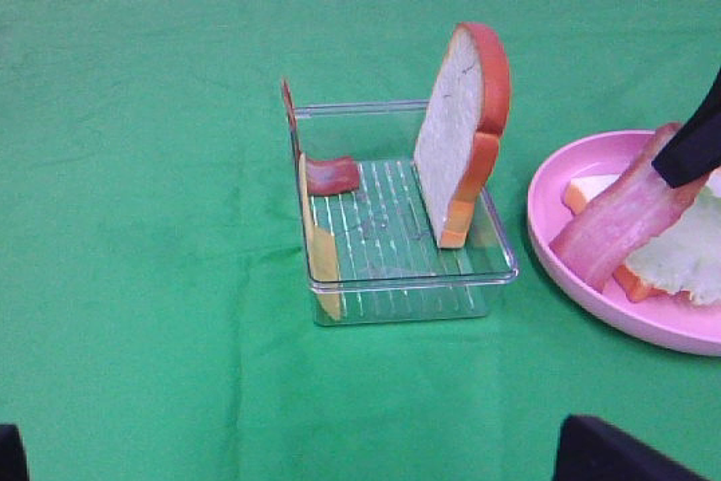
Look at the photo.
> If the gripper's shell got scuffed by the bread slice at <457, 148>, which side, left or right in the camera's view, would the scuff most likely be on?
right
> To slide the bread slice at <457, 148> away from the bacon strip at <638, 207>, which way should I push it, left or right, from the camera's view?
left
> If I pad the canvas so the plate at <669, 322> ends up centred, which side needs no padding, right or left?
left
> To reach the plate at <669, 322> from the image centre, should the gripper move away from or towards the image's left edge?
away from
